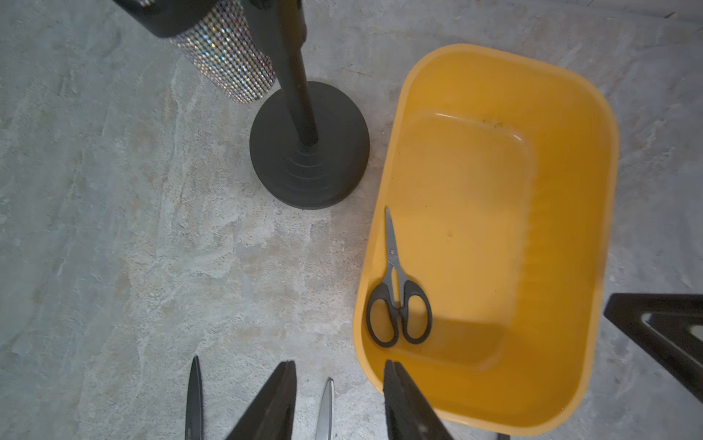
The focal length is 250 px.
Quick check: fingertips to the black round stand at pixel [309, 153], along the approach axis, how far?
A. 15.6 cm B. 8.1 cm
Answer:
A. 15.6 cm
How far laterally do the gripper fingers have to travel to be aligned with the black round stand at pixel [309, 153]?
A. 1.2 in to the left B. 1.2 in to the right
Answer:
A. 1.2 in to the left
